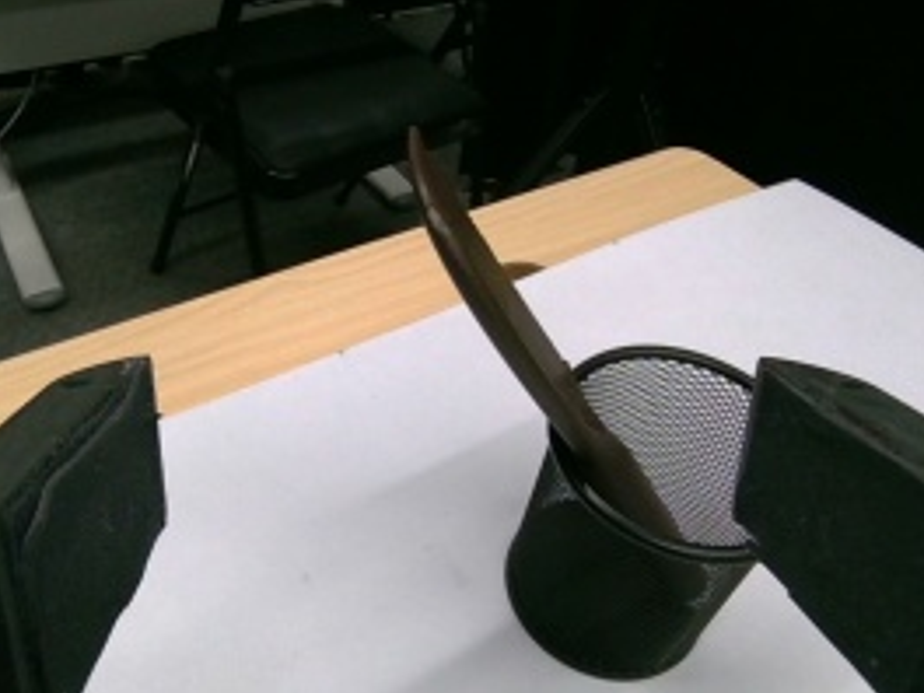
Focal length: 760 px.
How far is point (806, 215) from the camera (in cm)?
53.4
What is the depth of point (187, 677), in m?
0.284
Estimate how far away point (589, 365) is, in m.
0.270
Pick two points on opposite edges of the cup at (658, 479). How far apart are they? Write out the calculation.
True size: about 13.0 cm
Edges: (590, 674), (703, 353)
Size in the image = sqrt((703 - 590)^2 + (674 - 353)^2) = 340 px
